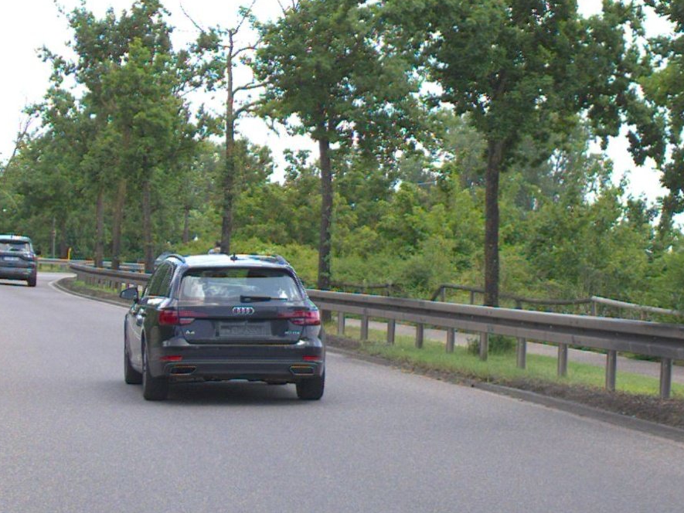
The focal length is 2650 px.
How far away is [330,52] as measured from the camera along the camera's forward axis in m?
46.9

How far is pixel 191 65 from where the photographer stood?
237 feet

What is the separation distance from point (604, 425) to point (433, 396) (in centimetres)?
425

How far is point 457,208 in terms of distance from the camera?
66.9 meters

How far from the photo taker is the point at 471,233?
60187mm

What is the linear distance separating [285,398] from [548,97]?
31.4ft

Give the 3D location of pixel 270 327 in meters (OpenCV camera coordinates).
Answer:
(-0.66, 0.66, 24.57)

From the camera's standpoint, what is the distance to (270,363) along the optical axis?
80.6 ft

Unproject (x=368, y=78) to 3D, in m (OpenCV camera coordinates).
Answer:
(0.48, -3.24, 48.69)

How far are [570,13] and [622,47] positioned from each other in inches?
36.1

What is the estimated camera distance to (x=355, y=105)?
48693mm

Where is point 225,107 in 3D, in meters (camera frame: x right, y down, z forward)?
(-3.16, -4.03, 71.58)

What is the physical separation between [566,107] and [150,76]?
118ft

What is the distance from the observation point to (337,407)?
25.5 meters

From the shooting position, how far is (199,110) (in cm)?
7182

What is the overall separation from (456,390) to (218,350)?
4622 millimetres

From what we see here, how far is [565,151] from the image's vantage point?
38052 mm
